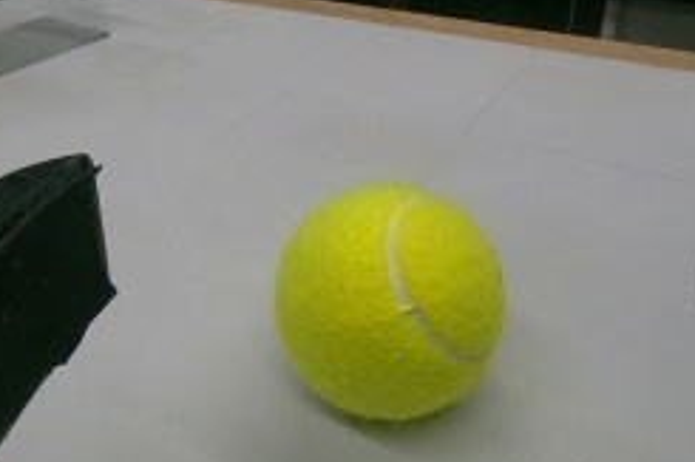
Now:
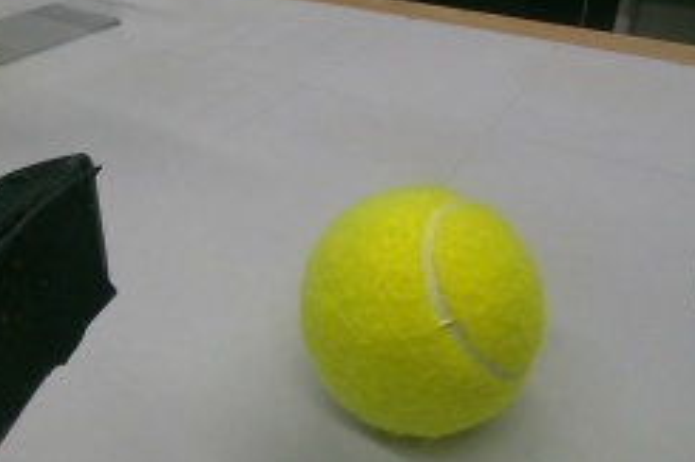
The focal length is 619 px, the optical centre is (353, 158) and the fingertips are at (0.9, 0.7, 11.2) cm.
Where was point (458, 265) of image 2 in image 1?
[420, 254]
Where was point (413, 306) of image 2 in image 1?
[378, 293]
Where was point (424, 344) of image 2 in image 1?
[387, 329]
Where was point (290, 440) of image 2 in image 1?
[267, 426]
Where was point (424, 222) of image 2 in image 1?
[389, 215]
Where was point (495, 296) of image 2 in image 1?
[454, 283]
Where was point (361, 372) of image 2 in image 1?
[330, 358]
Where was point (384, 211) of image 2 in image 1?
[352, 206]
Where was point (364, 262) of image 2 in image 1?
[332, 253]
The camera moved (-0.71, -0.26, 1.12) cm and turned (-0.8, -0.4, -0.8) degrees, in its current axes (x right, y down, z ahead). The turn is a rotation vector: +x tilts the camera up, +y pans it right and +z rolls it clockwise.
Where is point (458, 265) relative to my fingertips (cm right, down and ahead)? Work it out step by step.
Same point in image 1: (420, 254)
Lens distortion: small
With the camera's turn undone = (420, 254) rotated by (0.8, 0.4, 0.8) degrees = (423, 246)
Disparity in x = 423 - 458 = -35 px
Pixels from centre = 423 - 353 = 70 px
Depth = (focal length · move right - pixels from centre · move ahead) / disparity = (619 · (-0.71) - 70 · 1.12) / (-35) = (-439.49 - 78.4) / (-35) = -517.89 / (-35) = 14.8 cm
Right of the camera = (x - centre x) · depth / focal length = (458 - 353) · 14.8 / 619 = 2.5 cm
Down from the camera = (y - centre y) · depth / focal length = (265 - 158) · 14.8 / 619 = 2.6 cm
From the fingertips = (right, down, depth) - fingertips = (2.5, 2.6, 14.8) - (0.9, 0.7, 11.2) = (1.6, 1.9, 3.6) cm
Would closing now pinch that exact spot? no
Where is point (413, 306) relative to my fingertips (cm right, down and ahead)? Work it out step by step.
Same point in image 1: (378, 293)
Lens distortion: small
With the camera's turn undone = (378, 293) rotated by (0.8, 0.4, 0.8) degrees = (380, 284)
Disparity in x = 380 - 413 = -33 px
Pixels from centre = 380 - 353 = 27 px
Depth = (focal length · move right - pixels from centre · move ahead) / disparity = (619 · (-0.71) - 27 · 1.12) / (-33) = (-439.49 - 30.24) / (-33) = -469.73 / (-33) = 14.2 cm
Right of the camera = (x - centre x) · depth / focal length = (413 - 353) · 14.2 / 619 = 1.4 cm
Down from the camera = (y - centre y) · depth / focal length = (306 - 158) · 14.2 / 619 = 3.4 cm
From the fingertips = (right, down, depth) - fingertips = (1.4, 3.4, 14.2) - (0.9, 0.7, 11.2) = (0.5, 2.7, 3.0) cm
Would closing now pinch that exact spot? no
